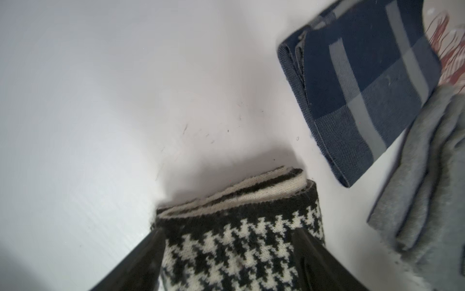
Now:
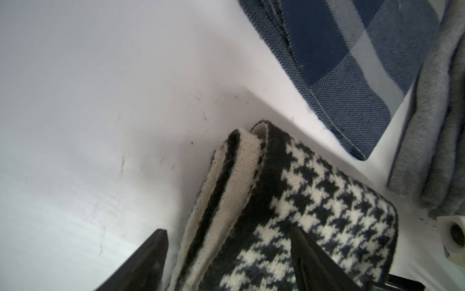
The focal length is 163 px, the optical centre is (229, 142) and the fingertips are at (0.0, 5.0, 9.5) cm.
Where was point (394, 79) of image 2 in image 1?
[379, 132]
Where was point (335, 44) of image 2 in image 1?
[336, 96]
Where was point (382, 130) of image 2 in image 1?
[364, 167]
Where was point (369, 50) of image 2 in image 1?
[361, 107]
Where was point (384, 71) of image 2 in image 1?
[372, 124]
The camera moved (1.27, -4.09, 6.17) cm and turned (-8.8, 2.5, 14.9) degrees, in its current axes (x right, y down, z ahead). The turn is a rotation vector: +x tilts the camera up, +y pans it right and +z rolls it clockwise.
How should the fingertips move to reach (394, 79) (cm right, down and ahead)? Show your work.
Same point in image 1: (379, 132)
Lens distortion: small
Corrected for the turn = (379, 132) rotated by (8.8, -2.5, -14.9) degrees = (361, 70)
Shift in x = 361 − 394 = -33 px
Pixels from centre = 361 − 229 = 132 px
Depth = (focal length × move right − pixels from centre × move ahead) / shift = (163 × 1.27 − 132 × 6.17) / (-33) = (207.01 − 814.44) / (-33) = -607.43 / (-33) = 18.4 cm
Right of the camera ≈ 18.6 cm
Down from the camera ≈ -6.6 cm
From the fingertips = (right, down, depth) − fingertips = (18.6, -6.6, 18.4) − (0.0, 5.0, 9.5) = (18.6, -11.6, 8.9) cm
Between the fingers? no
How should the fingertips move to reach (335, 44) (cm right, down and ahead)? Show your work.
Same point in image 1: (336, 96)
Lens distortion: small
Corrected for the turn = (336, 96) rotated by (8.8, -2.5, -14.9) degrees = (314, 42)
Shift in x = 314 − 335 = -21 px
Pixels from centre = 314 − 229 = 85 px
Depth = (focal length × move right − pixels from centre × move ahead) / shift = (163 × 1.27 − 85 × 6.17) / (-21) = (207.01 − 524.45) / (-21) = -317.44 / (-21) = 15.1 cm
Right of the camera ≈ 9.8 cm
Down from the camera ≈ -8.5 cm
From the fingertips = (right, down, depth) − fingertips = (9.8, -8.5, 15.1) − (0.0, 5.0, 9.5) = (9.8, -13.5, 5.6) cm
Between the fingers? no
